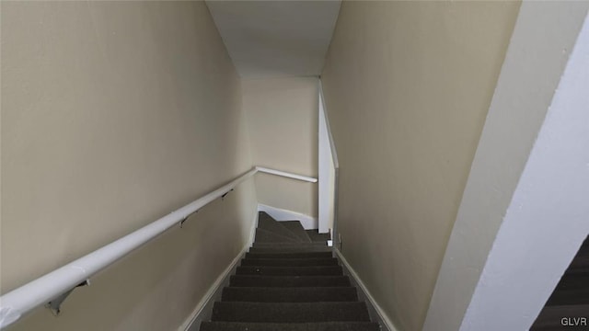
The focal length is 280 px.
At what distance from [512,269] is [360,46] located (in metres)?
1.28

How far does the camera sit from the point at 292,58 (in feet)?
9.58

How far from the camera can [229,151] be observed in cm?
252

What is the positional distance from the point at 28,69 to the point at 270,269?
213 cm

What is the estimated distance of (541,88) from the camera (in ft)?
1.37

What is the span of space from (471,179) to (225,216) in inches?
73.2

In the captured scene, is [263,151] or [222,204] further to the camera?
[263,151]

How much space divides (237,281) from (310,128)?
2.59m

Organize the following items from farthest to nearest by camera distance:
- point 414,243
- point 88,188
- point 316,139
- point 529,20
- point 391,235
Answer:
point 316,139, point 391,235, point 414,243, point 88,188, point 529,20

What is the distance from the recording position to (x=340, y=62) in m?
2.11

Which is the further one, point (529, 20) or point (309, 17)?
point (309, 17)

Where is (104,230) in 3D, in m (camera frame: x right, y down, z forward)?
(-0.49, 0.17, 0.71)

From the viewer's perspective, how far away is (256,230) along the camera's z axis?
4168 millimetres

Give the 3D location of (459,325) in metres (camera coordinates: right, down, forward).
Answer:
(0.40, 0.39, 0.67)

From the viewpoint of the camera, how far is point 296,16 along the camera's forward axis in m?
2.02

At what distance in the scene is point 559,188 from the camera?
48cm

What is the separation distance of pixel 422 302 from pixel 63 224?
0.98 metres

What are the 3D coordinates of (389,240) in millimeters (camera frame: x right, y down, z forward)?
(392, 309, 1138)

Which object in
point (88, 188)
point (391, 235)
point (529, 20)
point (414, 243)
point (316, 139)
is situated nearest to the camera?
point (529, 20)

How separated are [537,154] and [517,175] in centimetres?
5

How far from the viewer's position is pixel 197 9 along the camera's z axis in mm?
1634

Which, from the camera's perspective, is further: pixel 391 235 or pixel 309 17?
pixel 309 17

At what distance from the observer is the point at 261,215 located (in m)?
4.68
